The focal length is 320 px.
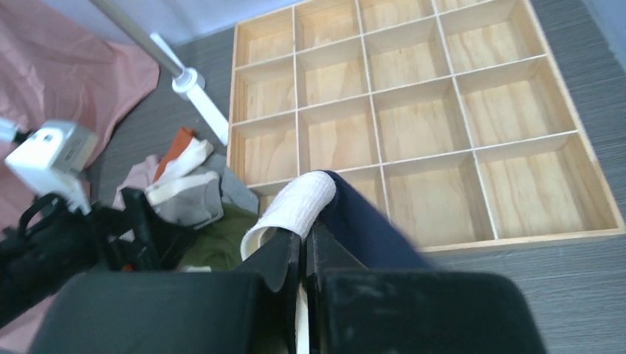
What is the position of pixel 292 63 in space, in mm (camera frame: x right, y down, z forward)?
(-27, -195, 529)

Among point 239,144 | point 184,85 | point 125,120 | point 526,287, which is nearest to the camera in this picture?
point 526,287

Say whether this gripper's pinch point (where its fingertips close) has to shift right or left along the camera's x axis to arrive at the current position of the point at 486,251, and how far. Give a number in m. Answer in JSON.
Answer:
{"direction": "right", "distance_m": 0.213}

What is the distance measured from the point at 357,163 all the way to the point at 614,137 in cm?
31.0

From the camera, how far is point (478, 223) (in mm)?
390

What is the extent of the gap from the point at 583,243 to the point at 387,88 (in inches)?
12.36

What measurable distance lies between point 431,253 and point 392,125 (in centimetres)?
19.4

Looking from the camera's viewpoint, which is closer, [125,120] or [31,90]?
[31,90]

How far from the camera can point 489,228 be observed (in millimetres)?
355

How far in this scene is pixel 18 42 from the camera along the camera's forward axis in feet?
1.651

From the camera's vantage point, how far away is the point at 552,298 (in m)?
0.343

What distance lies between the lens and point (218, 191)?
17.63 inches

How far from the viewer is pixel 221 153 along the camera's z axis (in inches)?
21.50

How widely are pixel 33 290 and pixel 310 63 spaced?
1.496ft

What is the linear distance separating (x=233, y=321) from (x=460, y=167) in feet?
1.436

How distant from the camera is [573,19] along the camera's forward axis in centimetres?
44.6

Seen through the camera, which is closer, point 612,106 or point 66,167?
point 66,167

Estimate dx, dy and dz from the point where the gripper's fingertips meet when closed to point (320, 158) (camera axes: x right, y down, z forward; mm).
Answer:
(19, -53, 335)

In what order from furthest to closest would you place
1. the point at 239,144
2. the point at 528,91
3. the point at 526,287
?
the point at 239,144
the point at 528,91
the point at 526,287

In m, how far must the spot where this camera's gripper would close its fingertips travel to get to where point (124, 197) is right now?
0.193

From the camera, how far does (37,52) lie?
1.752ft

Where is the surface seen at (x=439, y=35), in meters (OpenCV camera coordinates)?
(0.187, -0.209, 0.454)

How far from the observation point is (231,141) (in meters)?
0.490

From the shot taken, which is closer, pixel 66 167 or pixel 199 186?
pixel 66 167

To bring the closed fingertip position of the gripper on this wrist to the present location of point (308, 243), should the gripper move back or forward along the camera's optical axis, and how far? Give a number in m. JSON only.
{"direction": "back", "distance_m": 0.043}

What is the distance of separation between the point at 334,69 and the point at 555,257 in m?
0.399

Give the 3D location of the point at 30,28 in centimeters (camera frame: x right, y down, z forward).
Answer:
(-46.0, -25.3, 52.3)
